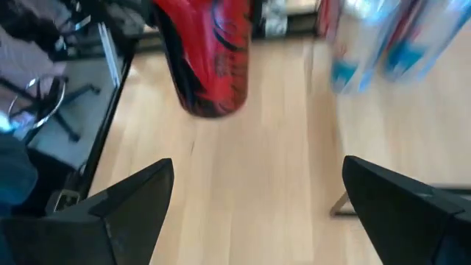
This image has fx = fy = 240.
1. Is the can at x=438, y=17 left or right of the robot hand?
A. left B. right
B
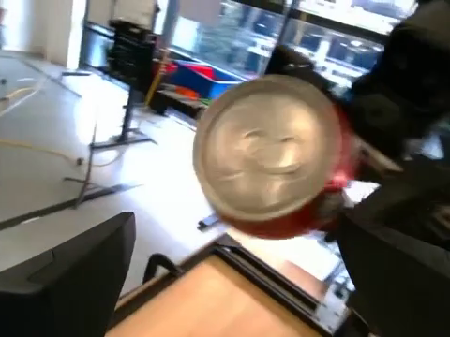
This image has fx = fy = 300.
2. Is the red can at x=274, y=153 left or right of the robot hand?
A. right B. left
A
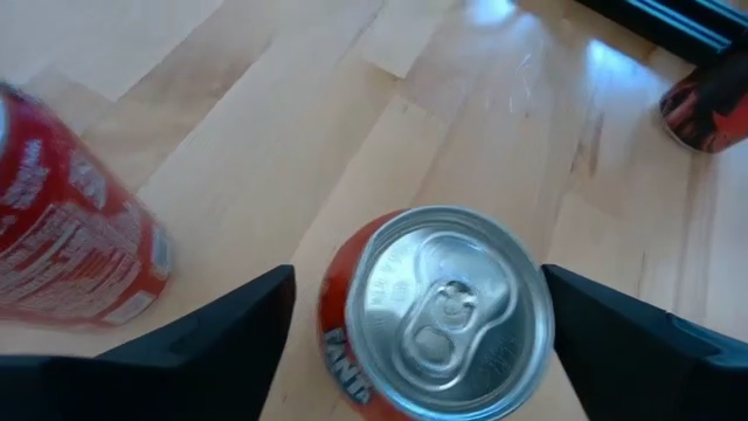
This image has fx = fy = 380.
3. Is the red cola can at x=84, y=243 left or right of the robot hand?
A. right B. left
B
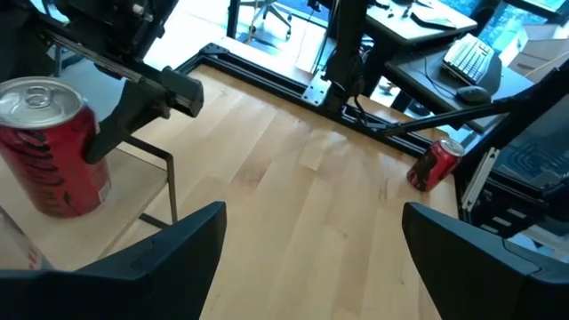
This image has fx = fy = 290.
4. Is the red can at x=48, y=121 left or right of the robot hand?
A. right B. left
B
